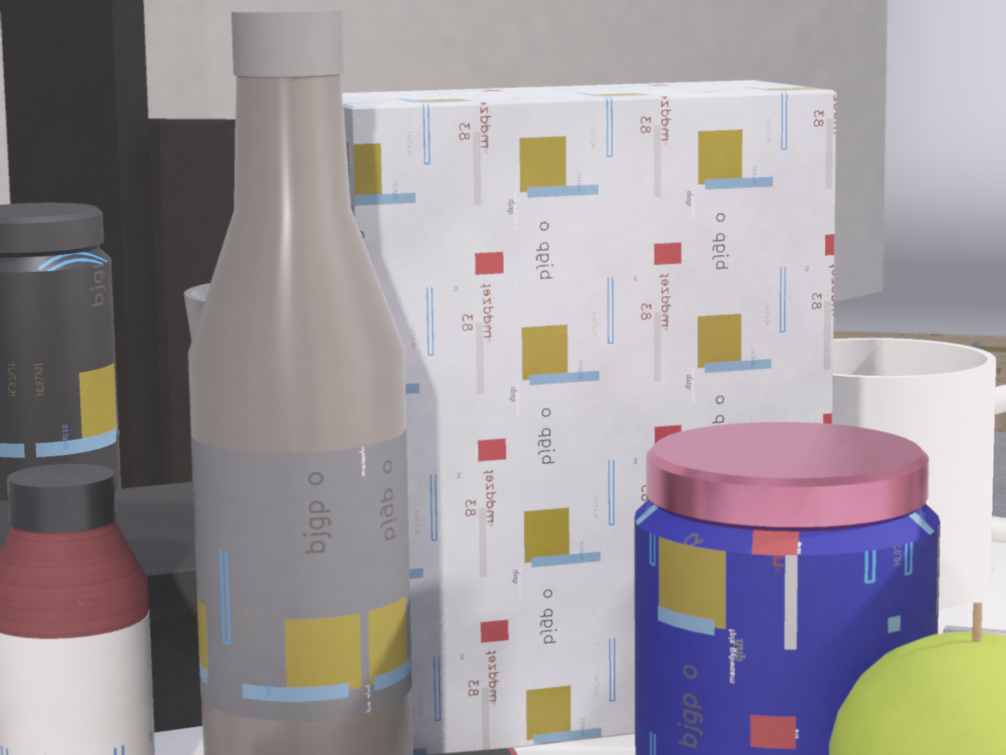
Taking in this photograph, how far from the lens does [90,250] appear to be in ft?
2.956

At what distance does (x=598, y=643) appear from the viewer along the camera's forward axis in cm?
73.8

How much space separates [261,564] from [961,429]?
33.8 cm

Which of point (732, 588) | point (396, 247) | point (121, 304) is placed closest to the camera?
point (732, 588)

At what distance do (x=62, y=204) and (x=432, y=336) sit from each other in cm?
27.4

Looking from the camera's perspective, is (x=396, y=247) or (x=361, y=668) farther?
(x=396, y=247)

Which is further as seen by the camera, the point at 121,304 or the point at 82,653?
the point at 121,304

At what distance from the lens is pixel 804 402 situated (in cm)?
74.5

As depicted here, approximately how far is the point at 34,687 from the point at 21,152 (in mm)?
2159

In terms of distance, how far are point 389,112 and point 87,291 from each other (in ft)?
0.800

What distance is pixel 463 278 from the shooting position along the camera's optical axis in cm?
70.5

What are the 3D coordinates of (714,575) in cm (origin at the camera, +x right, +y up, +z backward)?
(5.8, -5.4, -63.8)

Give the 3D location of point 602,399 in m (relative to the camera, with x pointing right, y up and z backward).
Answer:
(0.031, -0.007, -0.725)

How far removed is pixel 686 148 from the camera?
2.358 feet

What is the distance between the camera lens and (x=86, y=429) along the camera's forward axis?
0.901m

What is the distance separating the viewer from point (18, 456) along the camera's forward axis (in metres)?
0.893

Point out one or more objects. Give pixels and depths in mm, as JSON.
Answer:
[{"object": "jar", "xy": [775, 581], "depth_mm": 631}, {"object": "box", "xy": [578, 356], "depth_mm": 720}]

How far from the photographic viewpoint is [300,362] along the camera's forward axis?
624mm
